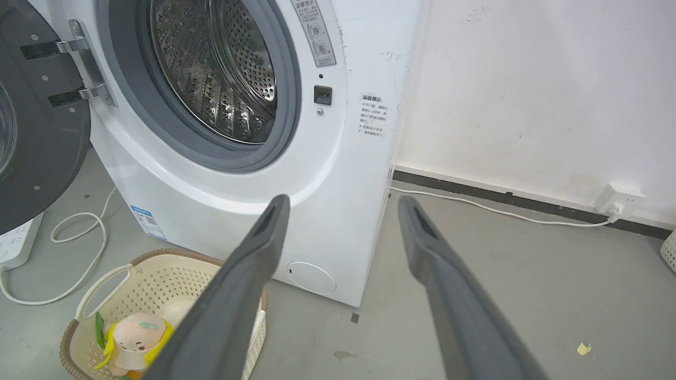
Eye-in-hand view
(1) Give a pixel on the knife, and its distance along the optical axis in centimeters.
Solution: not found
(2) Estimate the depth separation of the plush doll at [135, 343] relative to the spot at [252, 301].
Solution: approximately 32.2 cm
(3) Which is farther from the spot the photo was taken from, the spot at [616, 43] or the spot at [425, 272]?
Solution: the spot at [616, 43]
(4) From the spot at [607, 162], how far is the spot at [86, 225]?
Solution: approximately 156.2 cm
